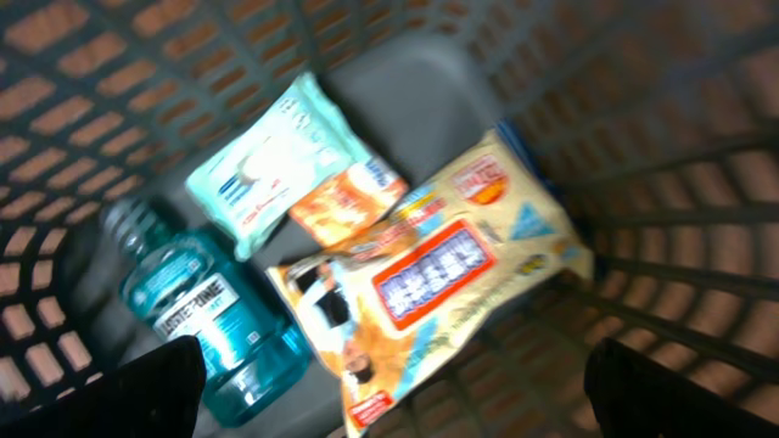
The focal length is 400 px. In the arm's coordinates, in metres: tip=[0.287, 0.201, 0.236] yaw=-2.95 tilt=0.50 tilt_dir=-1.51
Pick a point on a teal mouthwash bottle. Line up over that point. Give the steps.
Teal mouthwash bottle: pixel (188, 292)
Going straight down, the gripper lands at: (371, 281)
Gap right in the picture ≈ -0.124 m
Gap up in the picture ≈ -0.010 m
Picture right, in the arm's axes = (cos(yaw), sin(yaw)) = (cos(-2.95), sin(-2.95)) = (-0.982, -0.190)
Picture up, in the arm's axes = (-sin(yaw), cos(yaw)) = (0.190, -0.982)
Move = gap right · picture right + gap up · picture up = -0.124 · (-0.982, -0.190) + (-0.010) · (0.190, -0.982) = (0.120, 0.033) m
Goal = tip + move = (0.287, 0.201) + (0.120, 0.033) = (0.407, 0.234) m
Length of the move = √(0.120² + 0.033²) = 0.124 m
Lined up before moving (within 0.02 m)? 0.124 ≥ 0.02, so no
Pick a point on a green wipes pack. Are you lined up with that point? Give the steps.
Green wipes pack: pixel (298, 146)
Going straight down, the gripper lands at: (371, 281)
Gap right in the picture ≈ -0.051 m
Gap up in the picture ≈ 0.090 m
Picture right, in the arm's axes = (cos(yaw), sin(yaw)) = (cos(-2.95), sin(-2.95)) = (-0.982, -0.190)
Picture up, in the arm's axes = (-sin(yaw), cos(yaw)) = (0.190, -0.982)
Move = gap right · picture right + gap up · picture up = -0.051 · (-0.982, -0.190) + 0.090 · (0.190, -0.982) = (0.067, -0.079) m
Goal = tip + move = (0.287, 0.201) + (0.067, -0.079) = (0.354, 0.122) m
Length of the move = √(0.067² + (-0.079)²) = 0.104 m
Lined up (within 0.02 m)? 0.104 ≥ 0.02, so no
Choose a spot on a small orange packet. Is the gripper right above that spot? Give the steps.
Small orange packet: pixel (345, 206)
Going straight down, the gripper lands at: (371, 281)
Gap right in the picture ≈ -0.019 m
Gap up in the picture ≈ 0.050 m
Picture right, in the arm's axes = (cos(yaw), sin(yaw)) = (cos(-2.95), sin(-2.95)) = (-0.982, -0.190)
Picture up, in the arm's axes = (-sin(yaw), cos(yaw)) = (0.190, -0.982)
Move = gap right · picture right + gap up · picture up = -0.019 · (-0.982, -0.190) + 0.050 · (0.190, -0.982) = (0.028, -0.045) m
Goal = tip + move = (0.287, 0.201) + (0.028, -0.045) = (0.315, 0.156) m
Length of the move = √(0.028² + (-0.045)²) = 0.053 m
Lined up (within 0.02 m)? 0.053 ≥ 0.02, so no
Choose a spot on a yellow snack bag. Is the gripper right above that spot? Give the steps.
Yellow snack bag: pixel (393, 297)
Going straight down, the gripper lands at: (371, 281)
Gap right in the picture ≈ 0.015 m
Gap up in the picture ≈ -0.010 m
Picture right, in the arm's axes = (cos(yaw), sin(yaw)) = (cos(-2.95), sin(-2.95)) = (-0.982, -0.190)
Picture up, in the arm's axes = (-sin(yaw), cos(yaw)) = (0.190, -0.982)
Move = gap right · picture right + gap up · picture up = 0.015 · (-0.982, -0.190) + (-0.010) · (0.190, -0.982) = (-0.017, 0.007) m
Goal = tip + move = (0.287, 0.201) + (-0.017, 0.007) = (0.270, 0.208) m
Length of the move = √((-0.017)² + 0.007²) = 0.018 m
Lined up (within 0.02 m)? 0.018 < 0.02, so yes
